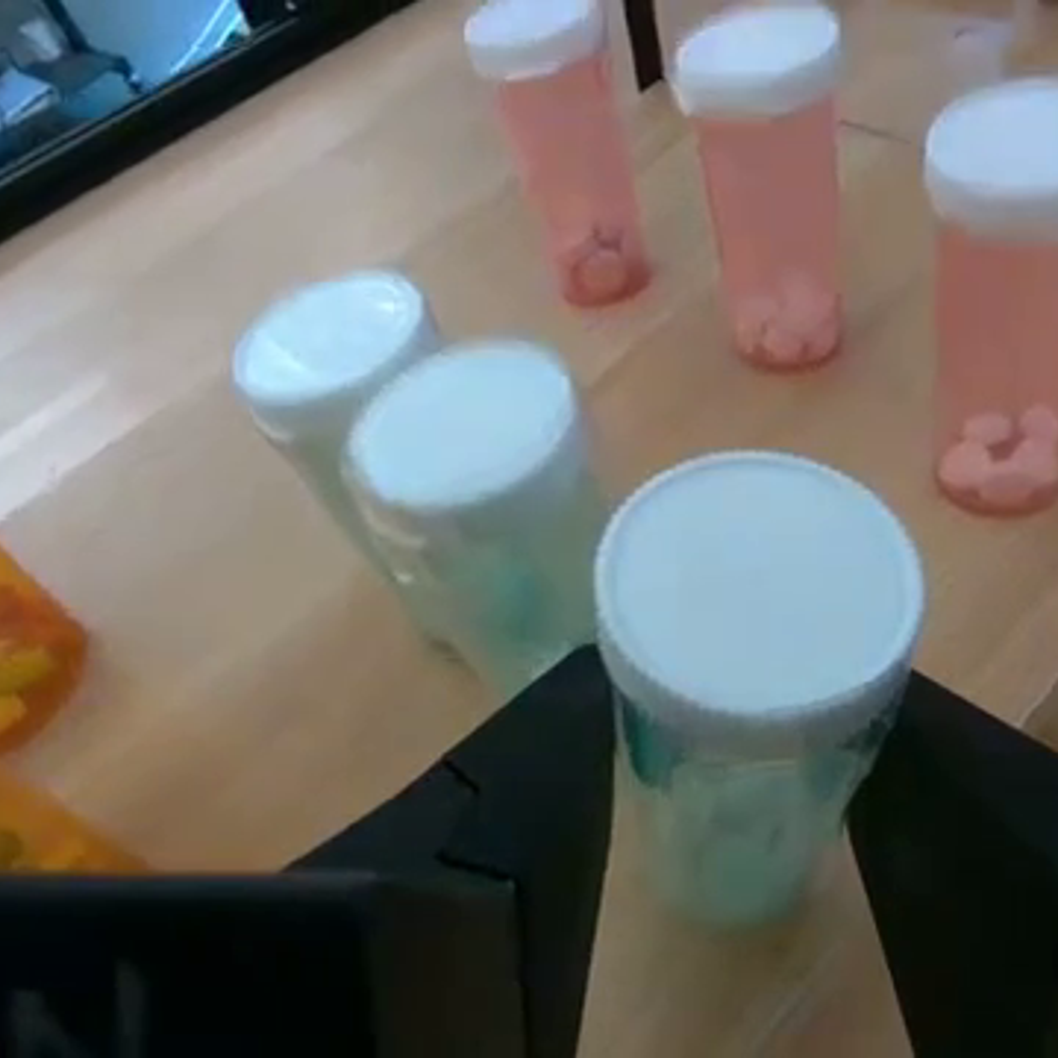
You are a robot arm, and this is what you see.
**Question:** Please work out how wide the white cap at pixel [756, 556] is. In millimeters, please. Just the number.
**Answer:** 25

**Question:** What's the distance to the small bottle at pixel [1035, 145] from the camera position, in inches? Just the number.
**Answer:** 4.6

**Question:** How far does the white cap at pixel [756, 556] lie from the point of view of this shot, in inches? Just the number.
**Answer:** 3.0

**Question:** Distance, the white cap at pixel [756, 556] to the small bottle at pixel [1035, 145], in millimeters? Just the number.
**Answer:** 77

